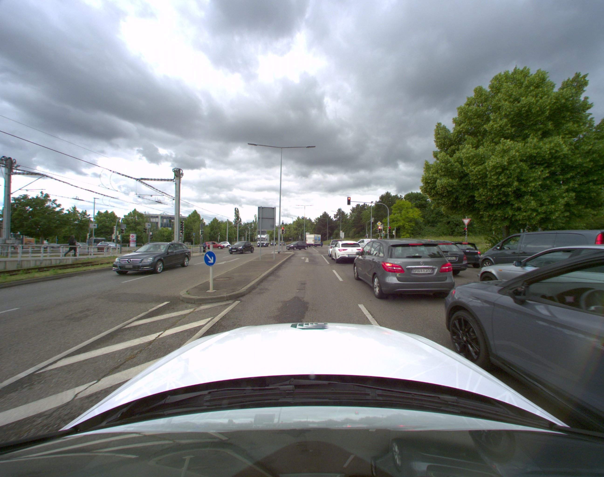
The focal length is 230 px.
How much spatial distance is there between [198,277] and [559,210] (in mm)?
17882

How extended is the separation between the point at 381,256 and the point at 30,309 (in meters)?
8.10

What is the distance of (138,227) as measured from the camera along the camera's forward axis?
63988 mm

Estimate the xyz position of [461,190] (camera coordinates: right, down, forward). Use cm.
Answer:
(1029, -307, 1499)

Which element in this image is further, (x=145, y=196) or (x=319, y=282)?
(x=145, y=196)

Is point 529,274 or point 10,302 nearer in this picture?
point 529,274

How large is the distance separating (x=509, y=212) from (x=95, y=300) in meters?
18.8

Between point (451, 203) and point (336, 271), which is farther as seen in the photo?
point (451, 203)

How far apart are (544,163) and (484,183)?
2782 mm

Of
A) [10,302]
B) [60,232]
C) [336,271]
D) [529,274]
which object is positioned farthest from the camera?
[60,232]

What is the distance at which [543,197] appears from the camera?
39.7ft

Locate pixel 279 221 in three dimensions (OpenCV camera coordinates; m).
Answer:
(-2.75, -1.65, 23.70)

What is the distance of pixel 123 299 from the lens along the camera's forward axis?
601 cm

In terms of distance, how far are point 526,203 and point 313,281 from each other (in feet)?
42.5

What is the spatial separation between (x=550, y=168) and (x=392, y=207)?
189 ft

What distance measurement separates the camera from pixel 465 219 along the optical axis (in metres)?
24.9

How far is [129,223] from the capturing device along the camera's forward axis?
7126 cm

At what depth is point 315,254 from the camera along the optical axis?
24.4 metres

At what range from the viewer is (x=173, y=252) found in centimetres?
1186

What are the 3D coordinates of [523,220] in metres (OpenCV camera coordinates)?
(12.16, -0.94, 12.65)

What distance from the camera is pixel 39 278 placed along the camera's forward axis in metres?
8.56

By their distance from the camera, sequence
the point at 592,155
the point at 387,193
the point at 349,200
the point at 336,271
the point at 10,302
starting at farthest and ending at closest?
the point at 387,193 → the point at 349,200 → the point at 592,155 → the point at 336,271 → the point at 10,302

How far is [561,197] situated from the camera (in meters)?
11.9
